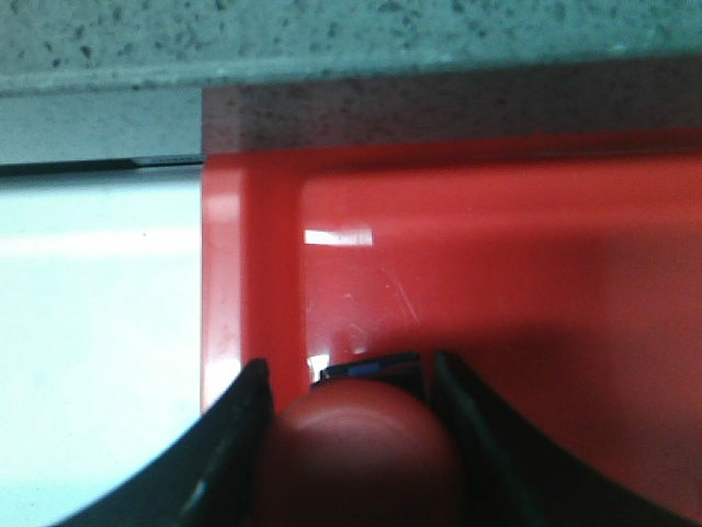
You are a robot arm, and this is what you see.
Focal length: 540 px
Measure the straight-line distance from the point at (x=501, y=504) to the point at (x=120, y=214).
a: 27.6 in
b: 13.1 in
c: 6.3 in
c: 6.3 in

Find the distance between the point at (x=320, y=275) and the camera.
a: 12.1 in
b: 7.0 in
b: 7.0 in

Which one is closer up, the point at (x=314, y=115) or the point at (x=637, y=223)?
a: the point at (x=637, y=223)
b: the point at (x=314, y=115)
b: the point at (x=314, y=115)

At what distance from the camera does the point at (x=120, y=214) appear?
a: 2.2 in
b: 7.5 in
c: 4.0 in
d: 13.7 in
b: 7.5 in

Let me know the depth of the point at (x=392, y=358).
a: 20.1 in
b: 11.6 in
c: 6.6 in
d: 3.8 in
c: 6.6 in

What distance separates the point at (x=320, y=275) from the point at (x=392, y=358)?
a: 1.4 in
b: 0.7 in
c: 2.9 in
a: 1.4 in

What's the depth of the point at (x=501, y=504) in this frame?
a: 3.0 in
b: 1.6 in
a: 3.0 in

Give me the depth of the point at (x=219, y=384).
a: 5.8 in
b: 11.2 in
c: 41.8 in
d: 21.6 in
a: 5.8 in

